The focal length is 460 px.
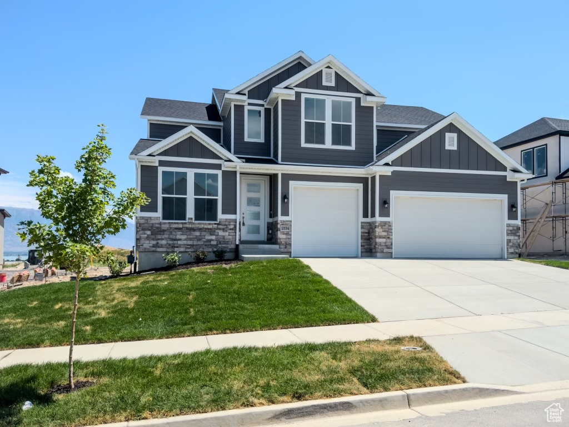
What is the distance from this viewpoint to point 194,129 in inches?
632

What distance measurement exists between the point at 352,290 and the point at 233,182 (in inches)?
281

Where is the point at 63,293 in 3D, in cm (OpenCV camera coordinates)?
(-556, 202, 1171)

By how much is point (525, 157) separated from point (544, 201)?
268cm

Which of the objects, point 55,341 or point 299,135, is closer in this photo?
point 55,341

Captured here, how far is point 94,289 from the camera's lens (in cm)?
1196

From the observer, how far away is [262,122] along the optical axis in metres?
18.6

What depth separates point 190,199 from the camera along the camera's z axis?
635 inches

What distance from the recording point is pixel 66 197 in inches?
230

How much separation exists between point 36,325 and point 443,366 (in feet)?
24.8

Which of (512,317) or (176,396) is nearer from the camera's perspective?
(176,396)

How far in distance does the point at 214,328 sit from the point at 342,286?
13.1ft

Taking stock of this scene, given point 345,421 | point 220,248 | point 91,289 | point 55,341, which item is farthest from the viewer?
point 220,248

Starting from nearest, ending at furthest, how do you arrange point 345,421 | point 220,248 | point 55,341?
point 345,421
point 55,341
point 220,248

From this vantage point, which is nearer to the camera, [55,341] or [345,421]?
[345,421]

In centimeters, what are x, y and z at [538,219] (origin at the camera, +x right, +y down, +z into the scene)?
(1269, 32, 2325)

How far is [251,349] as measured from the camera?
276 inches

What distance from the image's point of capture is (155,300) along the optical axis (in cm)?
1036

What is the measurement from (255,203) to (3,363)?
11.7m

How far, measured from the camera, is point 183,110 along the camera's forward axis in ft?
66.9

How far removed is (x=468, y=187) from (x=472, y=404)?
13.4 m

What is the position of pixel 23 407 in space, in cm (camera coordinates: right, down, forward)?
(-288, 214, 512)

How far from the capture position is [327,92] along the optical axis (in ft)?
58.3
